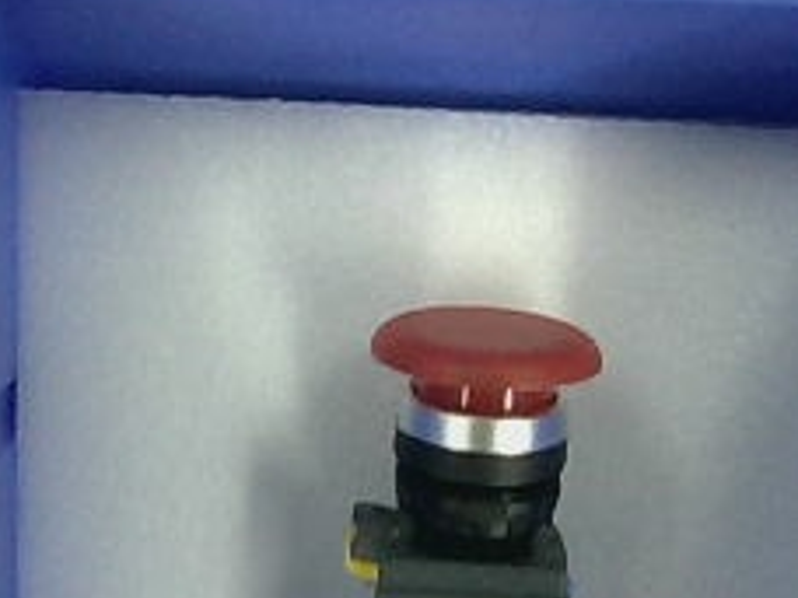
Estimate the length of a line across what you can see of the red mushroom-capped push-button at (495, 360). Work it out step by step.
Physical size: about 3.6 cm
Edge pixels: (383, 360), (600, 360)
Size in the image = 600 - 383 = 217 px
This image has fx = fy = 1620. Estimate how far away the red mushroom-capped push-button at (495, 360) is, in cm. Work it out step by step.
Distance = focal length * physical size / size in the image = 1620 * 3.6 / 217 = 26.9 cm
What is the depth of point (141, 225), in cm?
28.9
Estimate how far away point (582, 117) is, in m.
0.290
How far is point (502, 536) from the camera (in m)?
0.267
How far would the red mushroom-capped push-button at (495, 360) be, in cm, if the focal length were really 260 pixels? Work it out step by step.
Distance = focal length * physical size / size in the image = 260 * 3.6 / 217 = 4.3 cm
